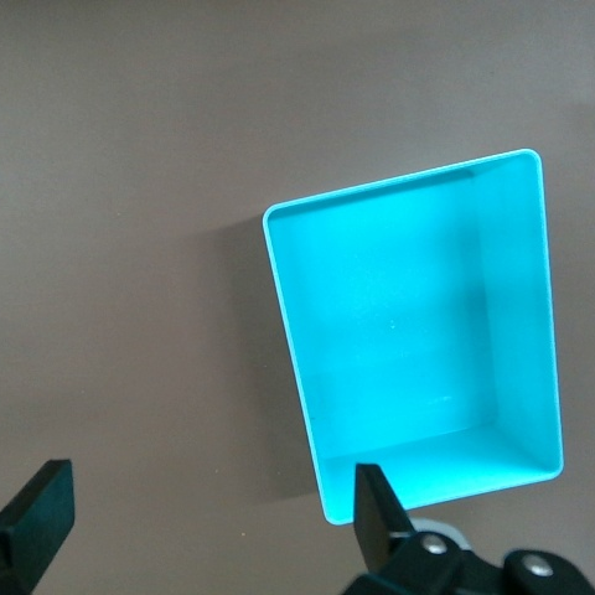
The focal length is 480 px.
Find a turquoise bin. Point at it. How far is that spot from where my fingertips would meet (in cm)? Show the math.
Where the fingertips would meet: pixel (218, 474), depth ≈ 16.4 cm
Turquoise bin: pixel (413, 278), depth ≈ 52.2 cm
Ahead = object depth - fingertip depth = 52.2 - 16.4 = 35.8 cm
Right of the fingertips ≈ 18.9 cm
Down from the fingertips ≈ -8.3 cm
Total distance = sqrt(ahead^2 + right^2 + down^2) = sqrt(35.8^2 + 18.9^2 + (-8.3)^2) = 41.3 cm
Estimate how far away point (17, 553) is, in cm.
11.5
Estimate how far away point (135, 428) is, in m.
0.551
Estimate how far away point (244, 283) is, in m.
0.518
